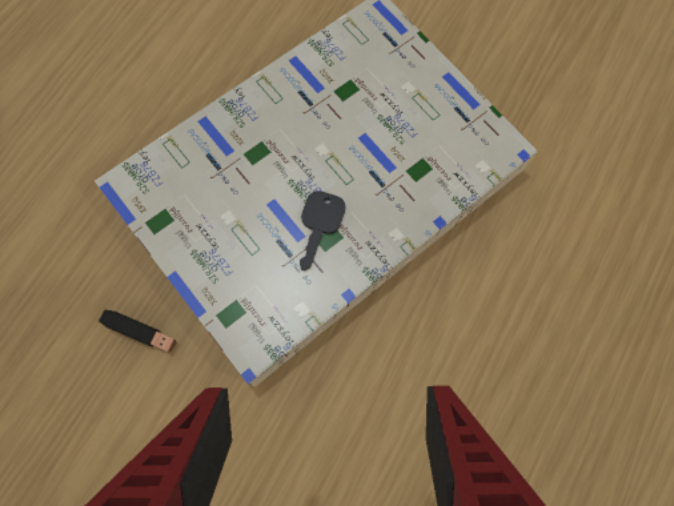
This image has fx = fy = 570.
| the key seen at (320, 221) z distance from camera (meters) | 0.341 |
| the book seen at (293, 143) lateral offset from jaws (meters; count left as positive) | 0.033 |
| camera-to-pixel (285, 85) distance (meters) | 0.370 |
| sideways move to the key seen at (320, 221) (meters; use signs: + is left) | 0.015 |
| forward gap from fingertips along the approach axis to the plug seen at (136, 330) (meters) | 0.173 |
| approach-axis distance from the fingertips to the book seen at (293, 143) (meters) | 0.225 |
